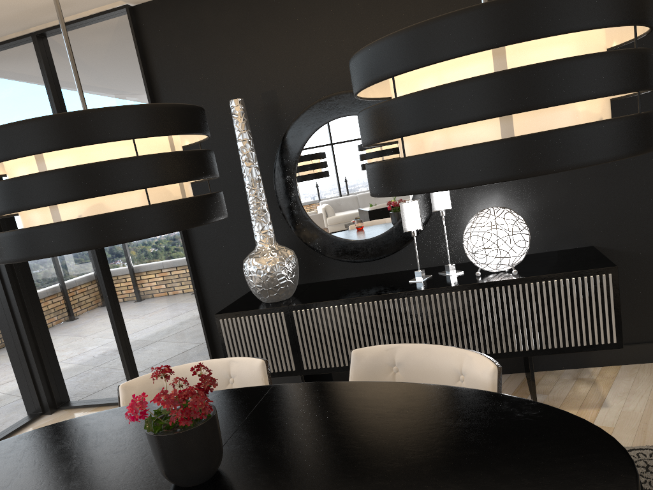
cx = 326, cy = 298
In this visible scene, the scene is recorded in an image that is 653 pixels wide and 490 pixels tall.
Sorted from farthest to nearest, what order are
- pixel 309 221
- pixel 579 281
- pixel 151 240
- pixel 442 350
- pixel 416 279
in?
pixel 151 240, pixel 309 221, pixel 416 279, pixel 579 281, pixel 442 350

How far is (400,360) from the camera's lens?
210 cm

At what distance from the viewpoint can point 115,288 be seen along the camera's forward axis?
13.9 feet

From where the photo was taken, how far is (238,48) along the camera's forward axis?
3.56m

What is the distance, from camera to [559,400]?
3184mm

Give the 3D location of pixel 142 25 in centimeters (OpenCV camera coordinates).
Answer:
(-120, -178, 367)

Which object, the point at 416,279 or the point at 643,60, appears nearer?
the point at 643,60

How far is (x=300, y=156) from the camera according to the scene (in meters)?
3.63

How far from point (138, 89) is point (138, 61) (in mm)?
179

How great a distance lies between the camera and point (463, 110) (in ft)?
2.85

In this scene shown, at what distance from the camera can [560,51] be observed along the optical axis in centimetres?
90

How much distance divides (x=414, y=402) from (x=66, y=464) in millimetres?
1073

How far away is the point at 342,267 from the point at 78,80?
2.59 m

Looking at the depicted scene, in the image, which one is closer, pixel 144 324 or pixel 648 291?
pixel 648 291

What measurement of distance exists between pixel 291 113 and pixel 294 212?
2.05 ft

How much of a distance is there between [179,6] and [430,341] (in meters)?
2.62

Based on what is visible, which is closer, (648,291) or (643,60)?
(643,60)

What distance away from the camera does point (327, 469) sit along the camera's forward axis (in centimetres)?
140

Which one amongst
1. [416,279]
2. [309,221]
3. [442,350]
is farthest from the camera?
[309,221]

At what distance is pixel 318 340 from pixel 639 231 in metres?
1.98

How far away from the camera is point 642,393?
3.09 meters

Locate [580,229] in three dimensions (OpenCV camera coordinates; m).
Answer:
(1.52, -0.41, 3.36)

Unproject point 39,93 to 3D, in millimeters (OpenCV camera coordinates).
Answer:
(-2014, -1443, 3956)
